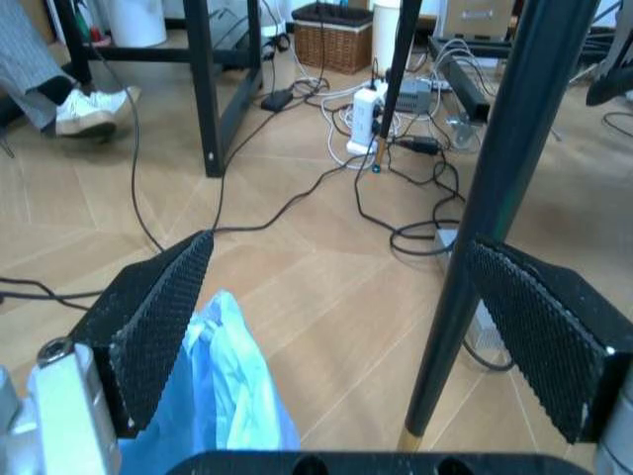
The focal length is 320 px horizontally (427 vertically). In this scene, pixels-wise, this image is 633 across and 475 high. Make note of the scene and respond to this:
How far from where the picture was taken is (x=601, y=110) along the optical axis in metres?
1.521

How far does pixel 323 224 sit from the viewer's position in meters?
0.888

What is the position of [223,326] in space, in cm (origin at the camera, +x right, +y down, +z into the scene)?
(-9.4, 6.5, 32.0)

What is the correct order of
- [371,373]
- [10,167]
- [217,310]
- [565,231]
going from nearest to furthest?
[217,310] < [371,373] < [565,231] < [10,167]

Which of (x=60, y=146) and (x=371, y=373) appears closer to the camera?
(x=371, y=373)

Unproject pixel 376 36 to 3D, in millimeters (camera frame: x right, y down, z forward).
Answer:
(315, -810, 1696)

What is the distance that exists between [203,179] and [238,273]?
0.385m

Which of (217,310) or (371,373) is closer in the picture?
(217,310)

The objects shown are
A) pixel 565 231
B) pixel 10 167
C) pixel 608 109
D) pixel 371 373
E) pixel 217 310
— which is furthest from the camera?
pixel 608 109

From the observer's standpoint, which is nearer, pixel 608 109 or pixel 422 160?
pixel 422 160

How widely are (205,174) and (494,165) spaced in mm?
924

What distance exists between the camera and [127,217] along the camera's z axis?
0.886 metres

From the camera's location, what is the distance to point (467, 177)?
108.2cm

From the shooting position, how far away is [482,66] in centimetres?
183.9

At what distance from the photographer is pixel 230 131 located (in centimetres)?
113.3

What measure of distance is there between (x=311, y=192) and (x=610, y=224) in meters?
0.872

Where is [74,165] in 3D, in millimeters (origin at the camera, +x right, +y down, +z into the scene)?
(-815, -186, 1060)

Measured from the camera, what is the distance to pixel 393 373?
598 mm

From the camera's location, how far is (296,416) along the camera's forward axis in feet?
1.778

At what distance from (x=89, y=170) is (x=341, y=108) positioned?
38.82 inches

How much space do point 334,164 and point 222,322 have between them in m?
0.835

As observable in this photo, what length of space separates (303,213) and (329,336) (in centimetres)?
34.6

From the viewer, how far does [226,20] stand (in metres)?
1.783
